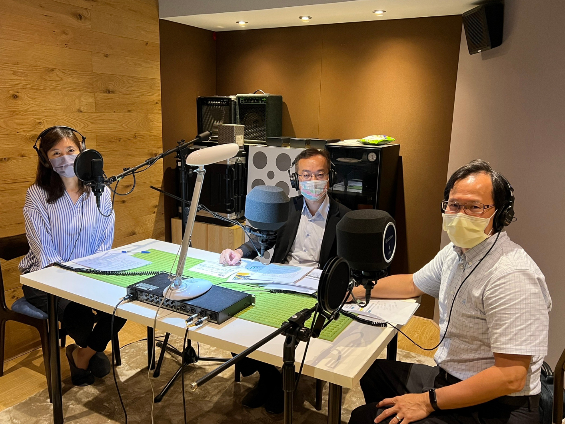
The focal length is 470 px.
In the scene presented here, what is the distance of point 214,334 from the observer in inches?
61.4

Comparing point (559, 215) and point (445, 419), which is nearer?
point (445, 419)

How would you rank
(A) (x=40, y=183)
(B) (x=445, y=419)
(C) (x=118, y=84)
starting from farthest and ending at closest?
(C) (x=118, y=84), (A) (x=40, y=183), (B) (x=445, y=419)

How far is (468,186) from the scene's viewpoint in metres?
1.60

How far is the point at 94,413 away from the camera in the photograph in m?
2.40

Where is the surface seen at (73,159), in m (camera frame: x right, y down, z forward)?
(-1.11, -0.28, 2.48)

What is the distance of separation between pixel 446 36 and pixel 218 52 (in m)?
2.03

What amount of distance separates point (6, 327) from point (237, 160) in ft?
6.41

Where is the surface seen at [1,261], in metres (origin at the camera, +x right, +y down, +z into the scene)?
(-1.71, 0.30, 2.85)

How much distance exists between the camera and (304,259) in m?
2.52

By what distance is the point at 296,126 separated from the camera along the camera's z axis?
4.05 m

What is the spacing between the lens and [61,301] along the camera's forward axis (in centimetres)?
247

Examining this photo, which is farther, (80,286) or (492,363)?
(80,286)

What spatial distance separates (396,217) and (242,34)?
2099 mm

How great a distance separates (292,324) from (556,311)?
5.70 feet

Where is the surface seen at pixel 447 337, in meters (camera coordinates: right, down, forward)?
(0.59, 0.45, 1.69)

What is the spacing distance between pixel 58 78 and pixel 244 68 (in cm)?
168

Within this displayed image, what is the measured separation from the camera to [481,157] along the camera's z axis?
9.86 ft

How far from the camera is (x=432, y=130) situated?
138 inches

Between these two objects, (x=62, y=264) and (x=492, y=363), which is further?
(x=62, y=264)

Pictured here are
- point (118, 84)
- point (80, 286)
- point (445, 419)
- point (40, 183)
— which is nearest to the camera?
point (445, 419)

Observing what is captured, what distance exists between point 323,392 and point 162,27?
2.98m

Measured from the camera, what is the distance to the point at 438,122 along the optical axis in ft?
11.4
